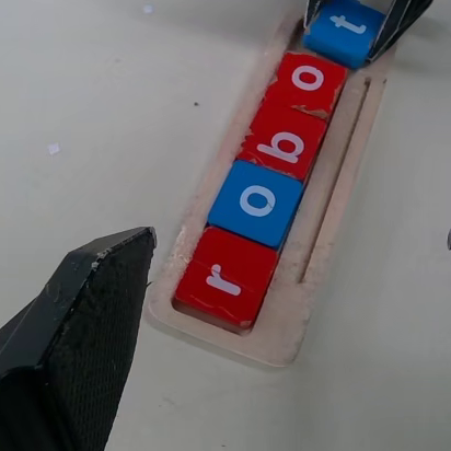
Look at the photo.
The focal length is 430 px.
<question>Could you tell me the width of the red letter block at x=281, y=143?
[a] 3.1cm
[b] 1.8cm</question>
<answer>[a]</answer>
